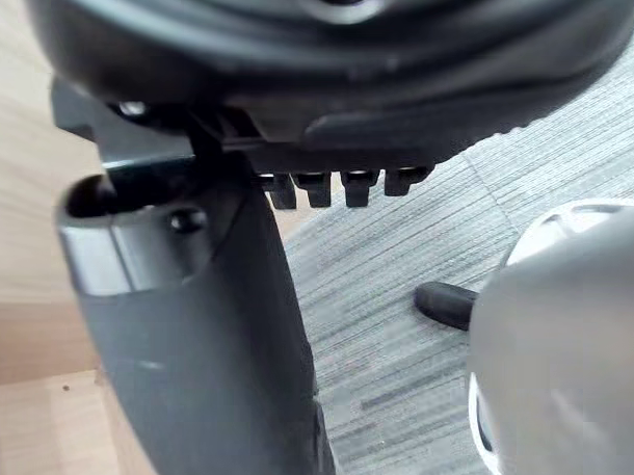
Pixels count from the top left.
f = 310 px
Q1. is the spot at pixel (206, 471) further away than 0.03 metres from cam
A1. yes

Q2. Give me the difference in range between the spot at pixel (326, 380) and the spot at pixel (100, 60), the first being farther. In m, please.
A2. 0.584 metres

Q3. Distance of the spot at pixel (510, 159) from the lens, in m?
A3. 0.566 metres

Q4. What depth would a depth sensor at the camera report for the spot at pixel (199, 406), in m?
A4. 0.055 metres

